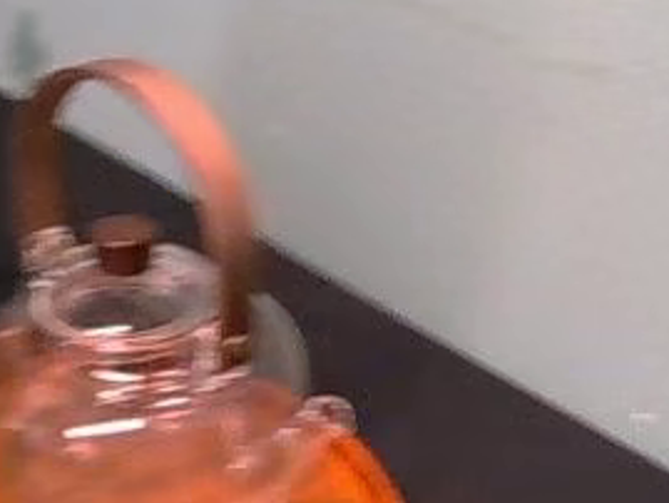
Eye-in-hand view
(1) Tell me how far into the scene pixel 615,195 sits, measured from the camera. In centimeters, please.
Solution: 45.5 centimeters.
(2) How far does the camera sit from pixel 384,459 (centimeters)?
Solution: 46.5 centimeters.
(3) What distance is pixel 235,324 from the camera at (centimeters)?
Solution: 35.7 centimeters.
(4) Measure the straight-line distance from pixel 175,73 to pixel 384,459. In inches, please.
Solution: 14.5 inches.
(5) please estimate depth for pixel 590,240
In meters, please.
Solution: 0.472 meters.
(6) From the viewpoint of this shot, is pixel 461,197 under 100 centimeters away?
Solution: Yes.
